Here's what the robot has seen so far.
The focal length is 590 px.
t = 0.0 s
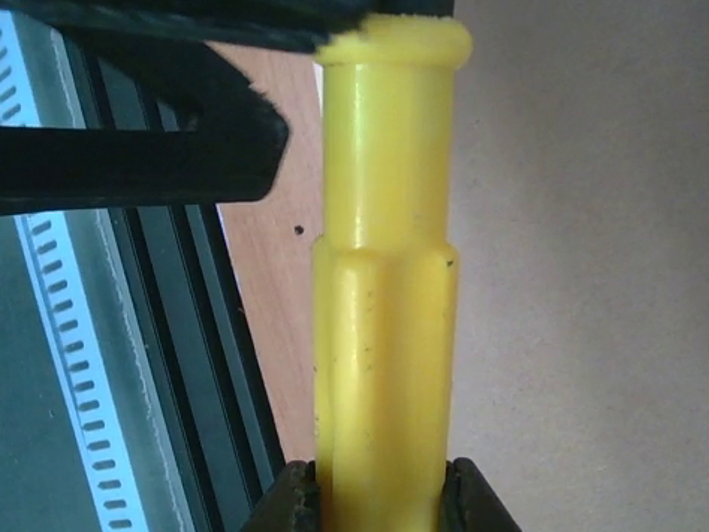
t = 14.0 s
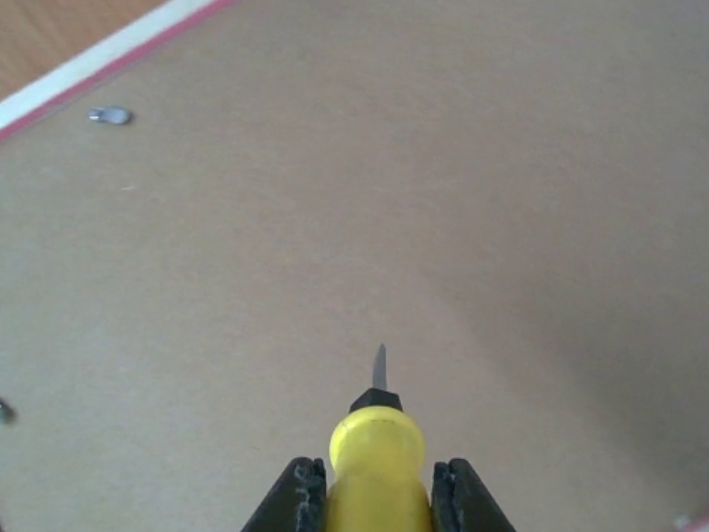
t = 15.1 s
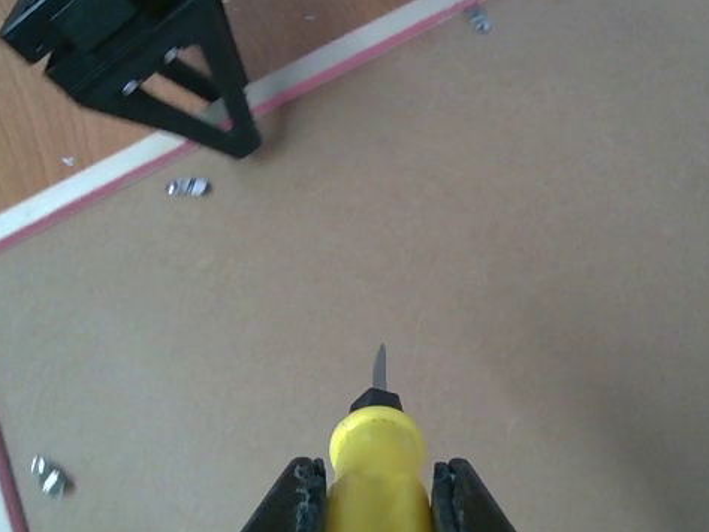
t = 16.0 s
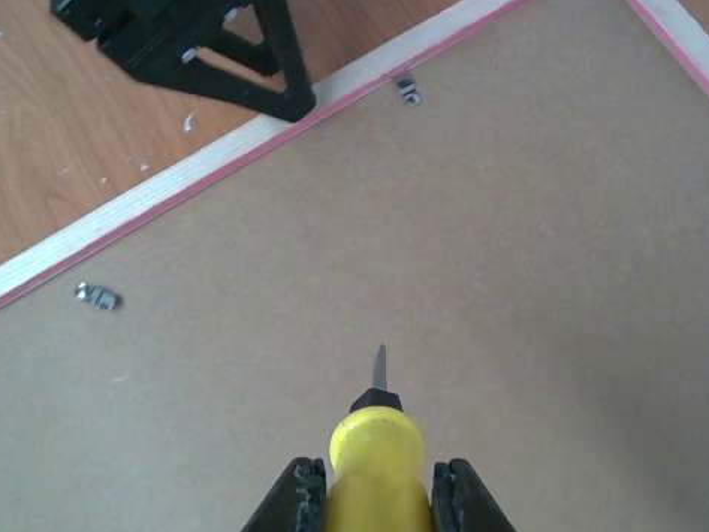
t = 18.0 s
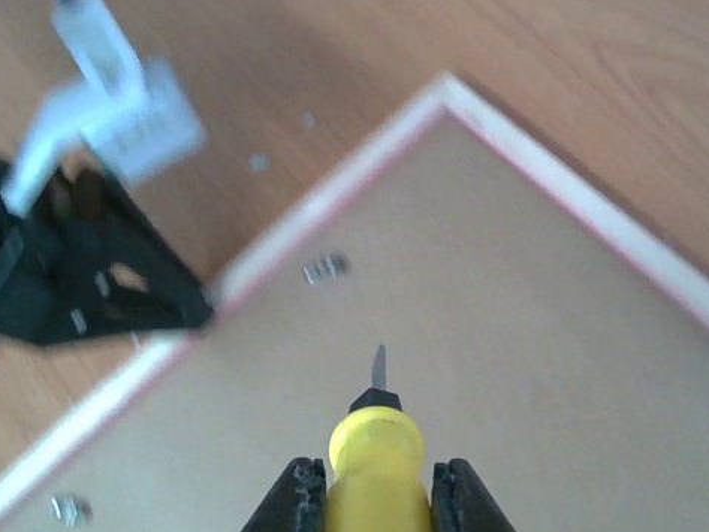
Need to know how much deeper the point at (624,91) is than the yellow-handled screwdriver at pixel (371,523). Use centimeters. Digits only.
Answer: 23.7
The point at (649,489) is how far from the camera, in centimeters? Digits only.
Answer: 24.2
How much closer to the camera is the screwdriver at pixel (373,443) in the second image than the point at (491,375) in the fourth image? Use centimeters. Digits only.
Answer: 14.1
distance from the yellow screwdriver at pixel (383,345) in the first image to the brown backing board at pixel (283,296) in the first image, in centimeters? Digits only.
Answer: 18.7
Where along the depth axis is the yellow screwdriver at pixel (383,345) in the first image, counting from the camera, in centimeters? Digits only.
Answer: 7.1
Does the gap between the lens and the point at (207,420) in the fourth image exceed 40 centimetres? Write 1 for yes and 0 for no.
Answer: 0
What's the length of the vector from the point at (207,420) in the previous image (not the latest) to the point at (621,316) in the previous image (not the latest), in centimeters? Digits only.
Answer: 18.1
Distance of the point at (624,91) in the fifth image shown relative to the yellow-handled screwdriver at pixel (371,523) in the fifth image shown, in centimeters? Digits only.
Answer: 30.1
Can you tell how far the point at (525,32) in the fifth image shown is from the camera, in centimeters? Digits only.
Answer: 33.0
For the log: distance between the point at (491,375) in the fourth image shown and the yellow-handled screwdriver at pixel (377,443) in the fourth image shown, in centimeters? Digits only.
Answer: 15.0
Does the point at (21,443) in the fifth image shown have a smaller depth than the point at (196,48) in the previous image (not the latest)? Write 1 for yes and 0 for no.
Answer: 0
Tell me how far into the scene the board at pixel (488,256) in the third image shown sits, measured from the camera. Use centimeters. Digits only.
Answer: 26.3
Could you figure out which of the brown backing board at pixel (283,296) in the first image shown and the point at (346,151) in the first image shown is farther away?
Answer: brown backing board at pixel (283,296) in the first image shown
